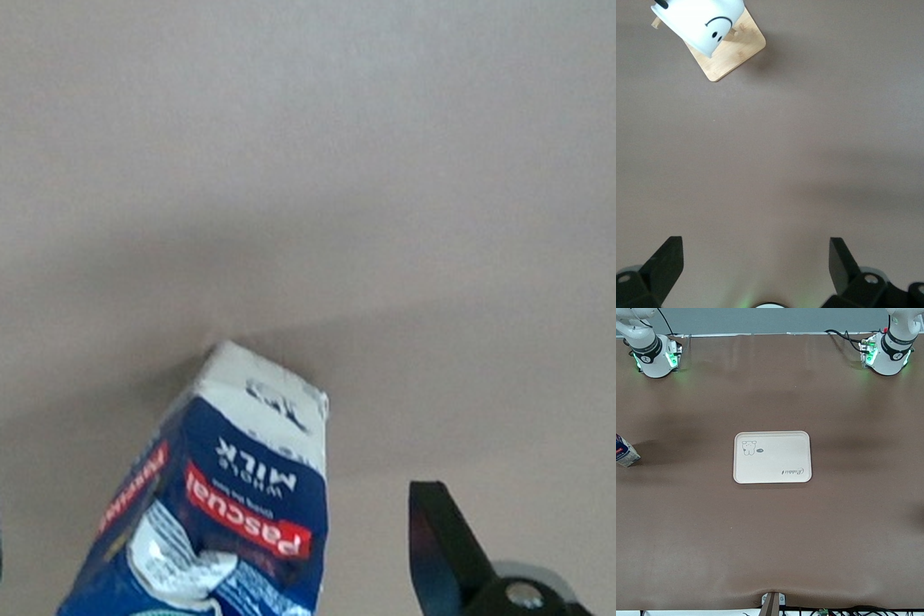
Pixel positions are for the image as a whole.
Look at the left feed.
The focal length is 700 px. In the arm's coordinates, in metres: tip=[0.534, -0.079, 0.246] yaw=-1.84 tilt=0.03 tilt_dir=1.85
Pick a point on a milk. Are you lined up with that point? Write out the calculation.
Milk: pixel (219, 520)
Going straight down, the gripper lands at: (238, 289)
Offset right in the image ≈ -0.002 m
Offset up in the image ≈ -0.048 m
Image right, in the arm's axes = (cos(yaw), sin(yaw)) = (cos(-1.84), sin(-1.84)) = (-0.266, -0.964)
Image up, in the arm's axes = (-sin(yaw), cos(yaw)) = (0.964, -0.266)
Move = offset right · image right + offset up · image up = -0.002 · (-0.266, -0.964) + (-0.048) · (0.964, -0.266) = (-0.046, 0.015) m
Goal = tip + move = (0.534, -0.079) + (-0.046, 0.015) = (0.488, -0.064) m
Length of the move = √((-0.046)² + 0.015²) = 0.048 m
Lined up (within 0.02 m)? 0.048 ≥ 0.02, so no
